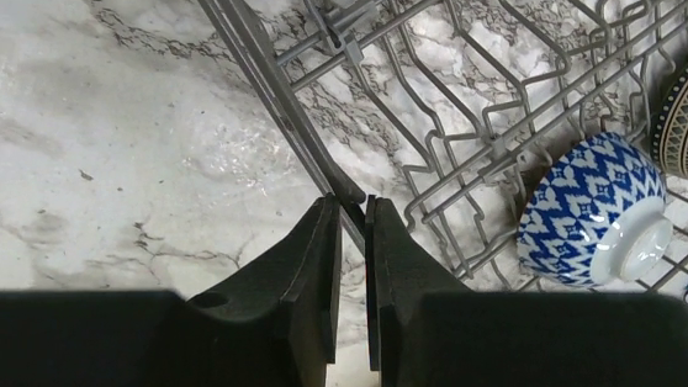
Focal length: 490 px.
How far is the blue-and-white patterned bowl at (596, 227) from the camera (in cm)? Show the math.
True span ~ 9.8 cm
Edges: (563, 282), (640, 153)
Span in pixels = sqrt((640 - 563)**2 + (282 - 153)**2) = 150 px
Depth = focal length * true span / span in pixels = 490 * 9.8 / 150 = 32.0 cm
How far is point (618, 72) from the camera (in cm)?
32.5
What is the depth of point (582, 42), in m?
0.301
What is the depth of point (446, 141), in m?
0.283
